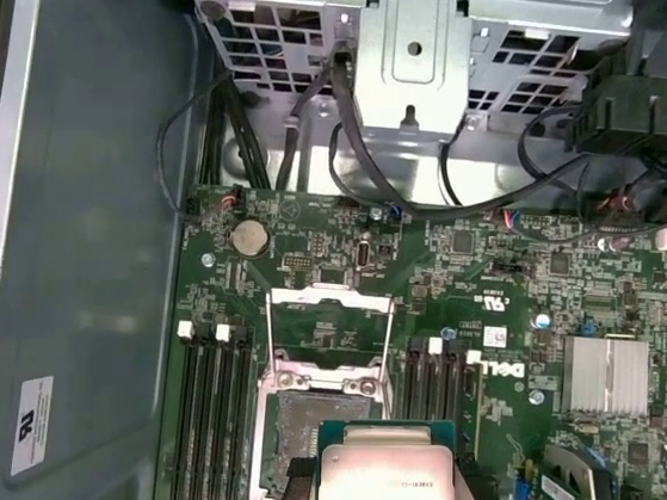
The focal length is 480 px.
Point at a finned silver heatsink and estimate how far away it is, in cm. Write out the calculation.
Pixel: (605, 369)
Opposite edges: (564, 374), (648, 378)
Apparent size = √((648 − 564)² + (378 − 374)²) = 84 px
Physical size ≈ 4.5 cm
Depth = focal length × physical size ÷ apparent size = 480 × 4.5 ÷ 84 = 25.7 cm
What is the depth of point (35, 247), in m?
0.149
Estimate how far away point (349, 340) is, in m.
0.271
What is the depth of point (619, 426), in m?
0.271
